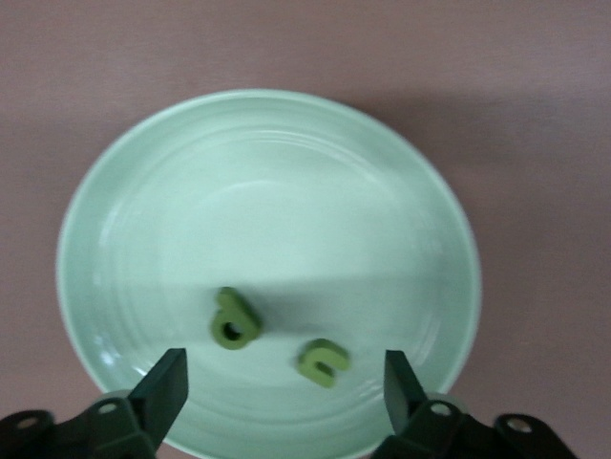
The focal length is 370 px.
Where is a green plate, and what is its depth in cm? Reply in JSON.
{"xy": [281, 196], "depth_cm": 18.4}
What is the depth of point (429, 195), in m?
0.164
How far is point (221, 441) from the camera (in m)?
0.211
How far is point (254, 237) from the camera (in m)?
0.191
